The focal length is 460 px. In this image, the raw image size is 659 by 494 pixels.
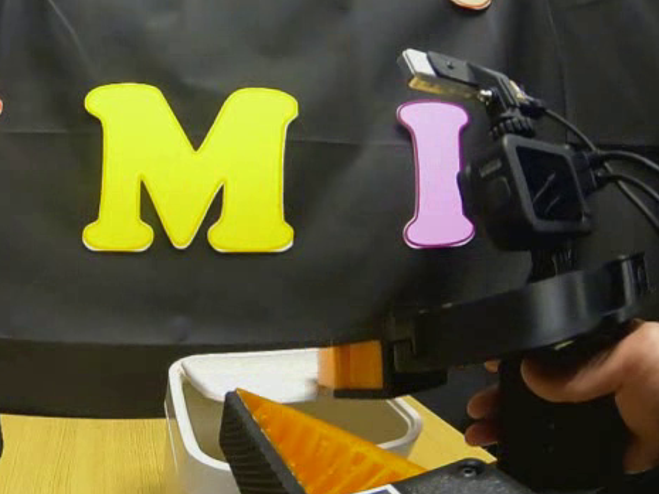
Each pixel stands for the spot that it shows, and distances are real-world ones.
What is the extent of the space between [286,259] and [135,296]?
236 mm

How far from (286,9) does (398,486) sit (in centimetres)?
79.7

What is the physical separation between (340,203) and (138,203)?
31.9 centimetres

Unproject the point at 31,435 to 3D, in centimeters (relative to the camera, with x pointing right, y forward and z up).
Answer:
(-37.6, 48.5, -31.8)

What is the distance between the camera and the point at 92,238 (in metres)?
0.561

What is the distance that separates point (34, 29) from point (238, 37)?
1.074 ft

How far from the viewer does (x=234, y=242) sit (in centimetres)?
65.6

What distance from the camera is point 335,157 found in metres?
0.728

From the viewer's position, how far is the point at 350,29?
2.465 feet

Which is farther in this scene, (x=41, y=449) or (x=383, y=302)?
(x=383, y=302)

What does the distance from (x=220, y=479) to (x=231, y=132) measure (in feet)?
1.791

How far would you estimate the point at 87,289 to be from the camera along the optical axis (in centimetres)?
56.3

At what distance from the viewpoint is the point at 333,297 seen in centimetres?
74.1

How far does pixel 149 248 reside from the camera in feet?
1.961

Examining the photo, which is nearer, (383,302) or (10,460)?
(10,460)

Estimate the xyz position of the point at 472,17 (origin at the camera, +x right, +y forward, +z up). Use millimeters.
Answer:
(396, 903, 552)

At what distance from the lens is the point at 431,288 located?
2.725ft

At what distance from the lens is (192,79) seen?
2.030ft

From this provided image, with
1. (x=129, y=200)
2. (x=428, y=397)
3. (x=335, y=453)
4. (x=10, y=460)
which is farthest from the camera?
(x=428, y=397)

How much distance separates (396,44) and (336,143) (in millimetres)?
280

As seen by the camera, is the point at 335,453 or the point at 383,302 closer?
the point at 335,453

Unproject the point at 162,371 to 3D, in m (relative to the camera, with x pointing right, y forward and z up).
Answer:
(-0.233, 0.619, -0.215)

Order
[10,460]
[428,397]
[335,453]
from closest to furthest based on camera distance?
[335,453] → [10,460] → [428,397]
